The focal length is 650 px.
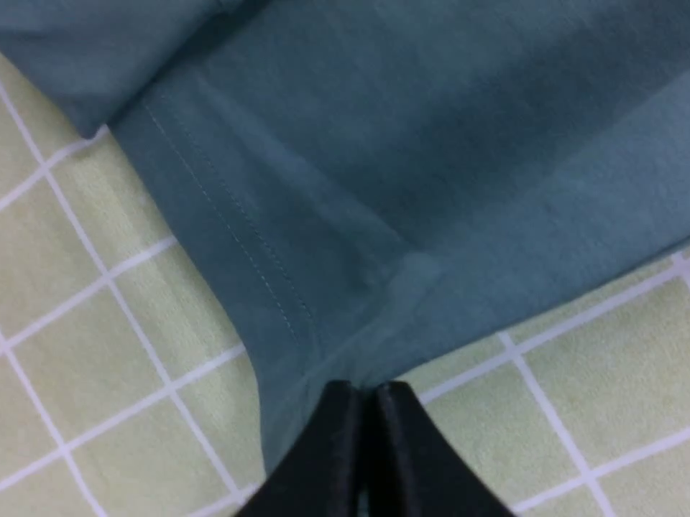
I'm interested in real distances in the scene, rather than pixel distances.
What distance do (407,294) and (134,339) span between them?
0.086 meters

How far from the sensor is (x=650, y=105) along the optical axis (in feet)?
0.514

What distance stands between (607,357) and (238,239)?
0.348 feet

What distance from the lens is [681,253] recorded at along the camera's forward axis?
0.534 ft

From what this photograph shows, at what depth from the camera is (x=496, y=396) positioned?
0.177 meters

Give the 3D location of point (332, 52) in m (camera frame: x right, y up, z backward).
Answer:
(-0.003, 0.056, -0.177)

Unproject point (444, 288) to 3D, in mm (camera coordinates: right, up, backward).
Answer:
(26, -8, -171)

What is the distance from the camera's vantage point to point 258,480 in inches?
7.70

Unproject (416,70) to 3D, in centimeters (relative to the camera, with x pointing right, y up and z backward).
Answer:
(1.9, 5.0, -17.2)

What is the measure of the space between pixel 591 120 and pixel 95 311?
6.02 inches

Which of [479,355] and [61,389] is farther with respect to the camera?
[61,389]

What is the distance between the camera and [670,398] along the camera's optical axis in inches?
6.59

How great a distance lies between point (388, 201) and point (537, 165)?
0.132 ft

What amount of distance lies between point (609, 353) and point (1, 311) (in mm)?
183

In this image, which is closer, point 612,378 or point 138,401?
point 612,378

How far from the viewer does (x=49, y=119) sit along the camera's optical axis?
0.649ft

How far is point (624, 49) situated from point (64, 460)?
0.203 metres

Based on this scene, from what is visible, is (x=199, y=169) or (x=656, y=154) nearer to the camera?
(x=656, y=154)

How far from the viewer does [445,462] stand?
8.6 centimetres

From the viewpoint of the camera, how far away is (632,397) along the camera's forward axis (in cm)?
16.9

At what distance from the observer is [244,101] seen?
184mm
